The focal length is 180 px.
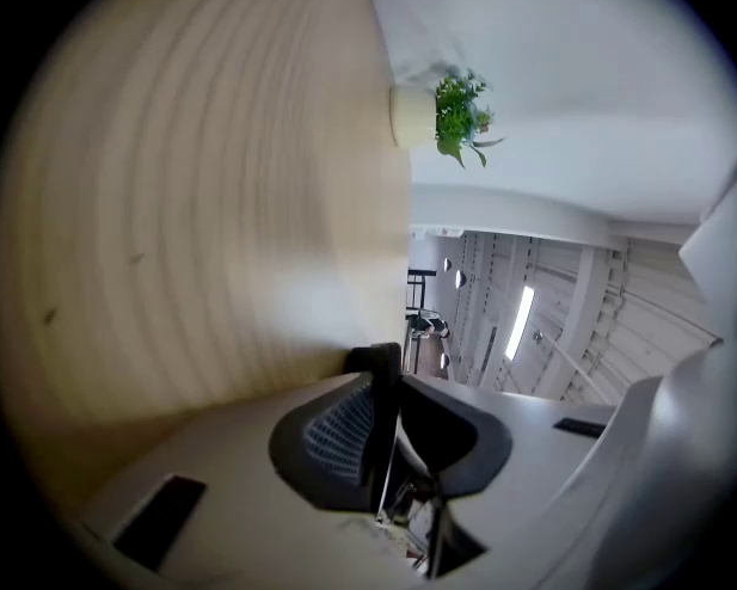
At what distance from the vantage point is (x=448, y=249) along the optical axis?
477.6 cm

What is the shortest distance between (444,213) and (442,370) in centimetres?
446.9

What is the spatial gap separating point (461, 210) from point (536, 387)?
3.042m

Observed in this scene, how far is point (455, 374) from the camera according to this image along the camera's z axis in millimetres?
4355

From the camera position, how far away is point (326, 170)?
0.093 m

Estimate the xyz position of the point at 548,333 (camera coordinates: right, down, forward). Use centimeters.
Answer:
(270.5, 64.0, 195.8)

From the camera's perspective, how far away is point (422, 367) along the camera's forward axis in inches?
176.54

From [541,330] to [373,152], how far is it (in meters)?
3.458

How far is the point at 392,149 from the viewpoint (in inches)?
10.23

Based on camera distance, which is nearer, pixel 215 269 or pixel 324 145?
pixel 215 269

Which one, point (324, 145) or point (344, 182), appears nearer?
point (324, 145)

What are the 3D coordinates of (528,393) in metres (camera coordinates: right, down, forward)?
(2.643, 1.725, 2.171)

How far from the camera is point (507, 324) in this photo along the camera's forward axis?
10.195 feet

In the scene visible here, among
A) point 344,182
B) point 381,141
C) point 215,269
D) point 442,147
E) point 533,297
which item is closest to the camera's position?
point 215,269

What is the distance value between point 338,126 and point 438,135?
0.960 feet

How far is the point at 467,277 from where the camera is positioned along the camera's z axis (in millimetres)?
4428

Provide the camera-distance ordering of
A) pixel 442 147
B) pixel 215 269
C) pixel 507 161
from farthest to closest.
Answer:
pixel 507 161, pixel 442 147, pixel 215 269

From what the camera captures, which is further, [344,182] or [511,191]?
[511,191]

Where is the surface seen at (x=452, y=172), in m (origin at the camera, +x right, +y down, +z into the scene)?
(0.423, -0.631, 0.752)

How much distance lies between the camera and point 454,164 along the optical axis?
0.645m

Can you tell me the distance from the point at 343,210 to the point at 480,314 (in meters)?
4.954

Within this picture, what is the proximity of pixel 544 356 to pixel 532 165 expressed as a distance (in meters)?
2.939

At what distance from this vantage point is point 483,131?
218 mm
